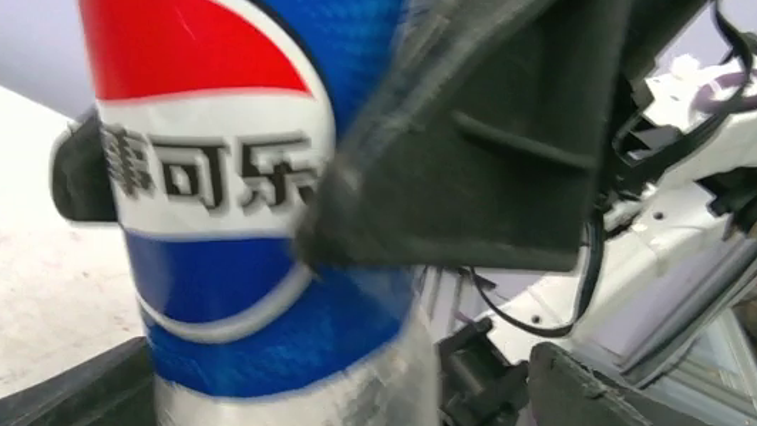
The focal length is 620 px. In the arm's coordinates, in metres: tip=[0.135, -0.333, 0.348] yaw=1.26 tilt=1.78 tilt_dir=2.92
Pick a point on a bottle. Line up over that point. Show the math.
Bottle: at (245, 34)
Going straight down, the gripper lands at: (344, 351)
Error right in the image ~ -0.040 m
Error up in the image ~ -0.027 m, ignoring height (the point only appears above the landing spot because of the viewpoint)
Image right, in the arm's axes = (cos(yaw), sin(yaw)) = (cos(1.26), sin(1.26)) = (0.306, 0.952)
Image up, in the arm's axes = (-sin(yaw), cos(yaw)) = (-0.952, 0.306)
Move = error right * image right + error up * image up = -0.040 * (0.306, 0.952) + (-0.027) * (-0.952, 0.306) = (0.013, -0.046) m
New position = tip + move = (0.135, -0.333) + (0.013, -0.046) = (0.148, -0.379) m
Length of the move = sqrt(0.013**2 + (-0.046)**2) = 0.048 m
Already lined up (within 0.02 m)? 0.048 >= 0.02, so no
